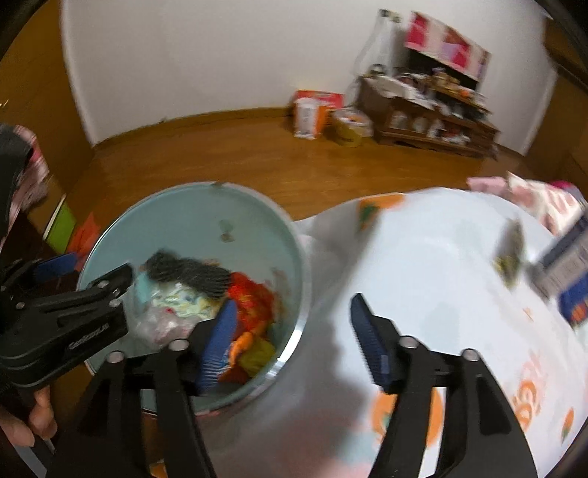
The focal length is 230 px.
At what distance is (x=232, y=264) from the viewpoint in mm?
309

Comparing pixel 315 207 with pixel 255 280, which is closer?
pixel 255 280

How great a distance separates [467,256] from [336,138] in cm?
146.2

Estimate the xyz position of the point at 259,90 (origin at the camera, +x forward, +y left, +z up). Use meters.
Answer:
(1.484, 0.263, 1.142)

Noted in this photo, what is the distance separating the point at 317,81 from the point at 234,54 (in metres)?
0.667

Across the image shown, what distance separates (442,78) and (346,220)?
5.836 feet

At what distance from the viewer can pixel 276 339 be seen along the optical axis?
0.844 feet

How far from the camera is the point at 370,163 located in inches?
52.43

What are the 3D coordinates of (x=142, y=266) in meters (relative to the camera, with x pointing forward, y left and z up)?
(0.240, 0.188, -0.033)

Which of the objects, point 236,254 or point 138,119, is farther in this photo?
point 138,119

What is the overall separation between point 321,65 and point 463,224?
1.745 metres

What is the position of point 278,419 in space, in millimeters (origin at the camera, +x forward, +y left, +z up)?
(98, 8, -100)

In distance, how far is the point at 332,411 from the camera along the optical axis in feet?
0.327

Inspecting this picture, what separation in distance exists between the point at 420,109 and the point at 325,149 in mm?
798

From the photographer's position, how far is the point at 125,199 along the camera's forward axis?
41.16 inches

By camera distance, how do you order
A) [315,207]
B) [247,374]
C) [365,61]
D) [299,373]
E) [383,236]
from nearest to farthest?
[299,373]
[383,236]
[247,374]
[315,207]
[365,61]

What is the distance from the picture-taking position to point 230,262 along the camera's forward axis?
1.011 feet

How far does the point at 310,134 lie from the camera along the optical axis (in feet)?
4.685

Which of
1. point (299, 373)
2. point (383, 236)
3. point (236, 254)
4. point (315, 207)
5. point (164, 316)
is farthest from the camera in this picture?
point (315, 207)

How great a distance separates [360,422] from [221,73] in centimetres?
188.8

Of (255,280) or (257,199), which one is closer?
(257,199)

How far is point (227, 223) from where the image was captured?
10.28 inches

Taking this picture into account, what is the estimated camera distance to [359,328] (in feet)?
0.320
